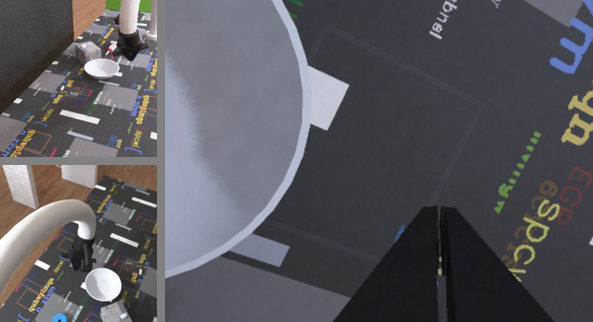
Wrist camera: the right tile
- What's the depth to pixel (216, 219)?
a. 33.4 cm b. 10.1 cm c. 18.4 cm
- c
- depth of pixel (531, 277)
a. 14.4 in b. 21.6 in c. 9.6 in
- c
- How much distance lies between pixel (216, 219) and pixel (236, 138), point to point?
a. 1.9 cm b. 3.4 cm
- b
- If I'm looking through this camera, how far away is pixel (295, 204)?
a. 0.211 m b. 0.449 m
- a
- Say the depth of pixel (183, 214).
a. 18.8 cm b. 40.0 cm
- a
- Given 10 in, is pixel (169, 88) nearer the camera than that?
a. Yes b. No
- a
